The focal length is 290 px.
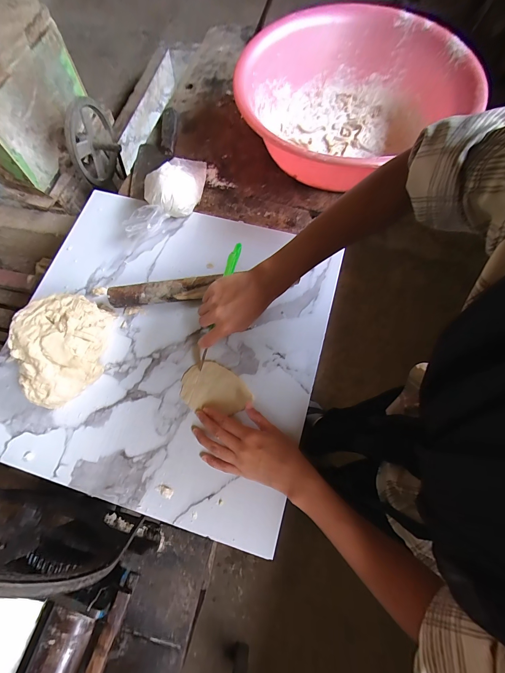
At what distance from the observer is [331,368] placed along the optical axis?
131.9cm

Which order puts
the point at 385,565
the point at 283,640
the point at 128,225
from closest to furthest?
the point at 385,565 → the point at 128,225 → the point at 283,640

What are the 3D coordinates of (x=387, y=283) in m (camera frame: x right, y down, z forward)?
(0.651, -0.252, 1.429)

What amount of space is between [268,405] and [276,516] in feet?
0.482

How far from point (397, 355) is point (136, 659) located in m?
1.321

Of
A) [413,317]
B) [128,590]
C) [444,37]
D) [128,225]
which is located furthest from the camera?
[413,317]

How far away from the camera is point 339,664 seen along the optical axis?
97.2 centimetres

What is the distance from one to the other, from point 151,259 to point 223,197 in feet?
0.637

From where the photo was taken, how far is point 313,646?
3.237 feet

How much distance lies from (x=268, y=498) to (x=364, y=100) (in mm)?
823

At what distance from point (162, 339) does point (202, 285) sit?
0.109 metres

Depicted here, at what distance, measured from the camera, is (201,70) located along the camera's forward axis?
27.42 inches

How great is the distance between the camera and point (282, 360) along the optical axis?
0.449 metres

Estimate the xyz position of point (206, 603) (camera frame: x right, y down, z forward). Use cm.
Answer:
(-15.8, 92.0, 94.3)

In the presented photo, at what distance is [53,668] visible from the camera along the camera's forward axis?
0.998 ft

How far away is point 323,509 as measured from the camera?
32.3 centimetres

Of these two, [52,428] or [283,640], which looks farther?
[283,640]

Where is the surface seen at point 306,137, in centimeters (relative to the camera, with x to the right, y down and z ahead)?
(11.2, -41.3, 62.4)

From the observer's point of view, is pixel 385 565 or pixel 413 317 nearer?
pixel 385 565

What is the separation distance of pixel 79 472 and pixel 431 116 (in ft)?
2.940

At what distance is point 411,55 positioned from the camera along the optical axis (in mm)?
611

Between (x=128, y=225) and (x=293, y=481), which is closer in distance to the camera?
(x=293, y=481)

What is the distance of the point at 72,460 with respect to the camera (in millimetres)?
398
